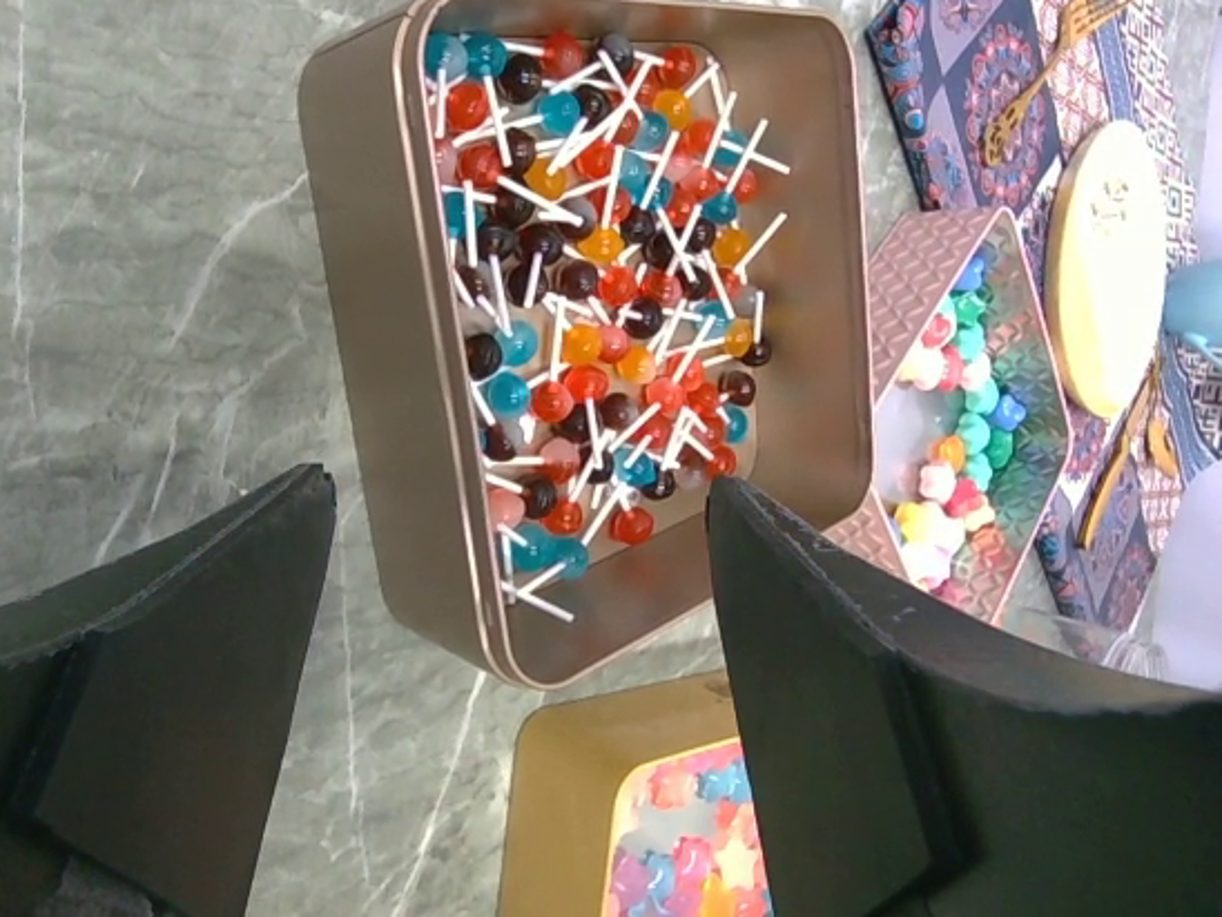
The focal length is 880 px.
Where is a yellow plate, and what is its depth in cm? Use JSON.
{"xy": [1104, 271], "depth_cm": 61.1}
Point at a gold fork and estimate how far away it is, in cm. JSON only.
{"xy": [1100, 3], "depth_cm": 57.6}
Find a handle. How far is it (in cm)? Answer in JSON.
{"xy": [1194, 338], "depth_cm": 72.4}
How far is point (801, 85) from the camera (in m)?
0.320
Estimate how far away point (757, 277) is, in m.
0.356
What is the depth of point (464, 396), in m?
0.210
